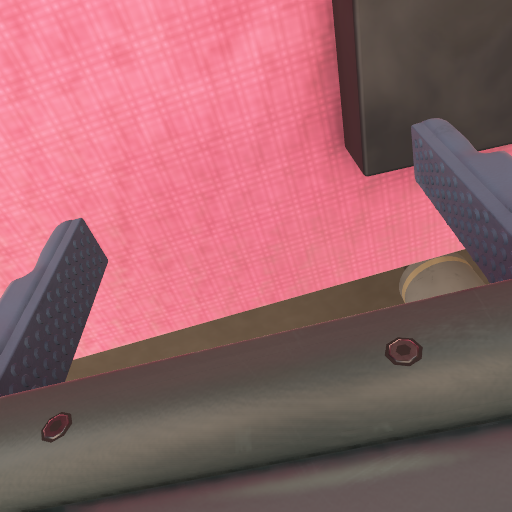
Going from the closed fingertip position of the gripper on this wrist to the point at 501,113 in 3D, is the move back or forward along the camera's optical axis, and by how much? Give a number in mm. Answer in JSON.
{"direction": "forward", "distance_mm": 32}

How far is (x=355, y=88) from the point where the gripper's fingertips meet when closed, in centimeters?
6.8

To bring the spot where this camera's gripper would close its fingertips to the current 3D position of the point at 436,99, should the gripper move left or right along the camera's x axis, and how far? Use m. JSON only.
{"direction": "right", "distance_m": 0.075}

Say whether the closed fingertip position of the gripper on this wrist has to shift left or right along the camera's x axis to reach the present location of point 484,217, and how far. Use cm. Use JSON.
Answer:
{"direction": "right", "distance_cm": 5.3}

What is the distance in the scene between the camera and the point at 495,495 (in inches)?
1.68

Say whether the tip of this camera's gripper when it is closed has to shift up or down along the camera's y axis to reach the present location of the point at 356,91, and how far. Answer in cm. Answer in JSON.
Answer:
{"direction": "up", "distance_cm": 4.5}

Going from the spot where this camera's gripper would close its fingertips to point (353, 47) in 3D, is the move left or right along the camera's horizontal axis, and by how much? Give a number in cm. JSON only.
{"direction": "right", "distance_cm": 3.9}

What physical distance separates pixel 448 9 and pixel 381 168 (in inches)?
2.45

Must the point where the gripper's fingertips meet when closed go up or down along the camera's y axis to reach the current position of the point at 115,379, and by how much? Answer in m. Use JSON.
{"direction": "down", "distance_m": 0.039}

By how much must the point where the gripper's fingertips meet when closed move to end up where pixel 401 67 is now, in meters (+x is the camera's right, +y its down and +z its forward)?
(0.058, -0.052, 0.018)

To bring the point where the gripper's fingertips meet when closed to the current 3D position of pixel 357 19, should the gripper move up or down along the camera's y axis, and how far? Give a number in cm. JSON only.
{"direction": "up", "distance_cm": 6.4}

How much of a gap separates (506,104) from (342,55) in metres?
0.07

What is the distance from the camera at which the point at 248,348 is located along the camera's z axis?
6.7 cm

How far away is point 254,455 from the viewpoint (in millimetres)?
53

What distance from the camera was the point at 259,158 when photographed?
0.22 metres

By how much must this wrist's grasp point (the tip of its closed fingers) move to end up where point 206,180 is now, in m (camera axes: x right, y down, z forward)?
(-0.022, -0.019, 0.075)

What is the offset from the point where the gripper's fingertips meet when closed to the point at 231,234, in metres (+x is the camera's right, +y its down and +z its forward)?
(-0.011, 0.008, 0.096)

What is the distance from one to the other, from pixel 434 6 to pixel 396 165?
2.38 inches

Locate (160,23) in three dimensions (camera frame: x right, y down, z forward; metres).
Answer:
(-0.039, -0.096, 0.184)

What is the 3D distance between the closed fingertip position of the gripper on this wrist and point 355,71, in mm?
69
